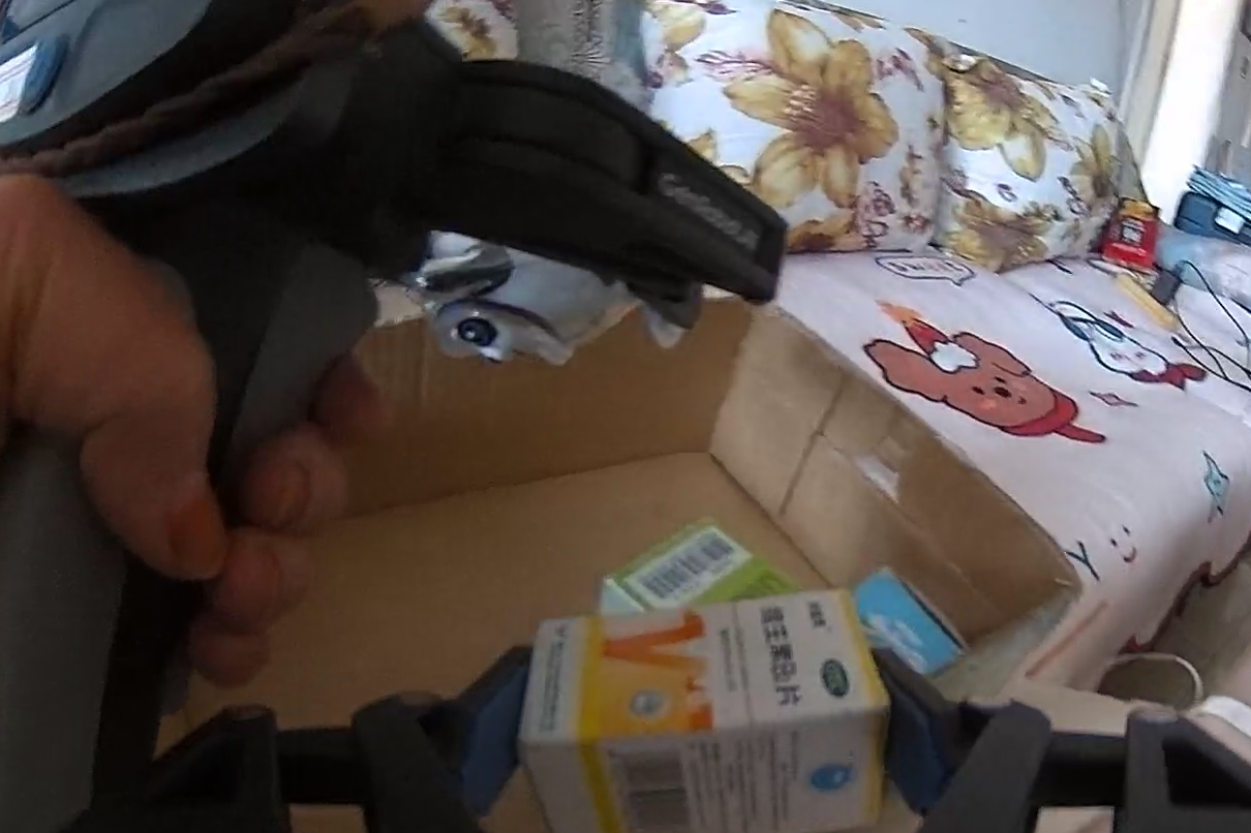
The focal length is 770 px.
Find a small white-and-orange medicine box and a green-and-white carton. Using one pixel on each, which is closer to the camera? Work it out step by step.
Small white-and-orange medicine box: pixel (711, 731), depth ≈ 10.6 cm
Green-and-white carton: pixel (701, 571), depth ≈ 22.0 cm
Depths: 10.6 < 22.0
Closer to the camera: small white-and-orange medicine box
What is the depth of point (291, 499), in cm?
10.5
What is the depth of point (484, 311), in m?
0.187
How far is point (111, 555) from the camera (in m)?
0.087
